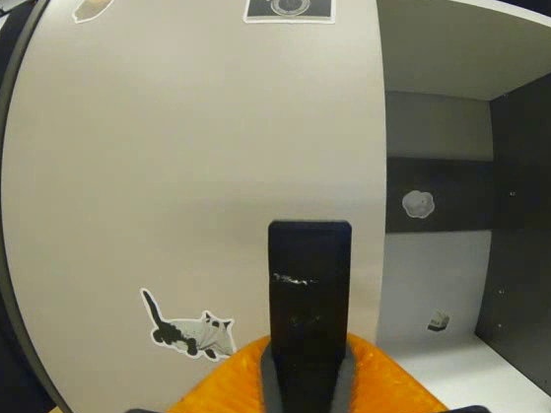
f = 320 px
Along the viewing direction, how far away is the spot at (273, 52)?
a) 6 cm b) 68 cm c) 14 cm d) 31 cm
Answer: c
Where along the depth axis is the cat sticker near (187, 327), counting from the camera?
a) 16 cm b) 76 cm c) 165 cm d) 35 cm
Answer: a
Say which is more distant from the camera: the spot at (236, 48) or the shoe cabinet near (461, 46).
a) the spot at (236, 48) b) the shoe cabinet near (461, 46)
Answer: b
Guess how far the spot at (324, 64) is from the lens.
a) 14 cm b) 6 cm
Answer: a
